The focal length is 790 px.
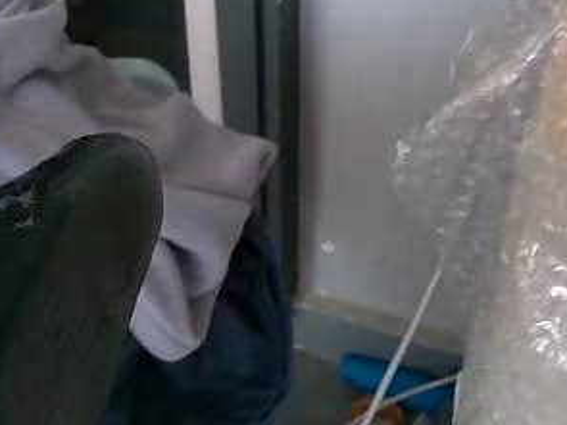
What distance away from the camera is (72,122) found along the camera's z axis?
0.30m

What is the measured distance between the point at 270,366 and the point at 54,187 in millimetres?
278

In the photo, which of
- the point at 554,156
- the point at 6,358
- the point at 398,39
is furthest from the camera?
the point at 398,39

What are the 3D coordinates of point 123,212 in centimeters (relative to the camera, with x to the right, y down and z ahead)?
(-1.9, 0.0, 9.5)

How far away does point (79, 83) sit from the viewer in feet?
1.07

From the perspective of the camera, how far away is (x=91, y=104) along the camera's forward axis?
0.32 m

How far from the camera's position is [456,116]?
231mm

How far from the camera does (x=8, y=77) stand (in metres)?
0.28

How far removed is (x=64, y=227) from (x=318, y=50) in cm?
79.5

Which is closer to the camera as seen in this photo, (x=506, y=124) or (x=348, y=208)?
(x=506, y=124)

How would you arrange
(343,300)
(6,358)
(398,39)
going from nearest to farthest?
1. (6,358)
2. (398,39)
3. (343,300)

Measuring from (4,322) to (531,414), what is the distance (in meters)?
0.22

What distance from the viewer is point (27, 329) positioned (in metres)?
0.07

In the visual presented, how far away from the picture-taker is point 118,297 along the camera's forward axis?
0.09 meters

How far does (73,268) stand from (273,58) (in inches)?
30.47

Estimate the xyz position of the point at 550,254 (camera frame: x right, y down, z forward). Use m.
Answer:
(0.079, 0.013, 0.224)

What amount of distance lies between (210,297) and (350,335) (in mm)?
727

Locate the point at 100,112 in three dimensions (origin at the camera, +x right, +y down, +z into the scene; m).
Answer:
(-0.074, -0.041, 0.323)

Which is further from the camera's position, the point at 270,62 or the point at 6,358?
the point at 270,62

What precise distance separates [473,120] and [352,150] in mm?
675

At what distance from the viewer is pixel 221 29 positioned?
2.708 ft

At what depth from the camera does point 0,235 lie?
0.242ft

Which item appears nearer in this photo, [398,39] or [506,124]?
[506,124]
